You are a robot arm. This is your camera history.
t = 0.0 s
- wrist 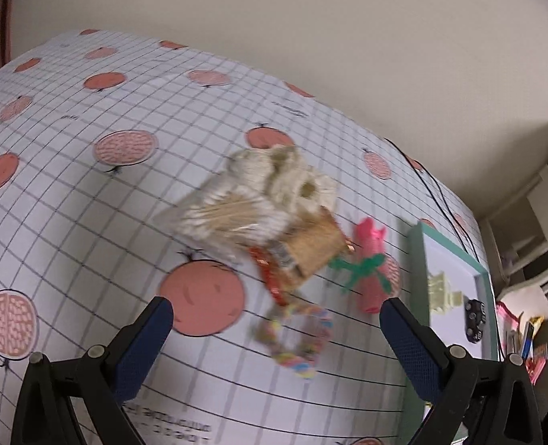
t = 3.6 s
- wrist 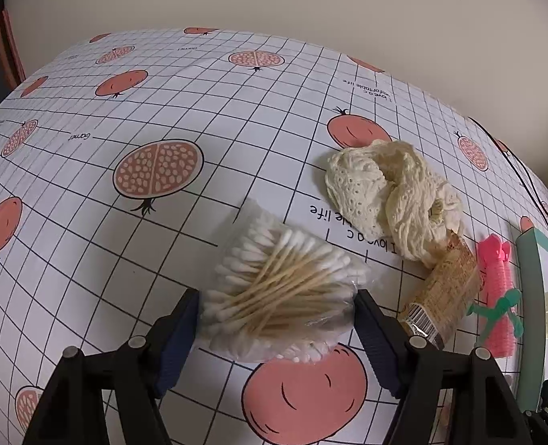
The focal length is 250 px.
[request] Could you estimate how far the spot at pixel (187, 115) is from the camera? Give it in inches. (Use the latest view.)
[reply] 7.8in.
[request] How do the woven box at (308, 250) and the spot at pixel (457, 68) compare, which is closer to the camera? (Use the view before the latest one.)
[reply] The woven box at (308, 250).
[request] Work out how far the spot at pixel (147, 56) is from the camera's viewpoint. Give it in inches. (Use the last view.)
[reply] 10.5in.
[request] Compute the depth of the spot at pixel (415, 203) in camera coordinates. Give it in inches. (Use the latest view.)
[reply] 5.3in.
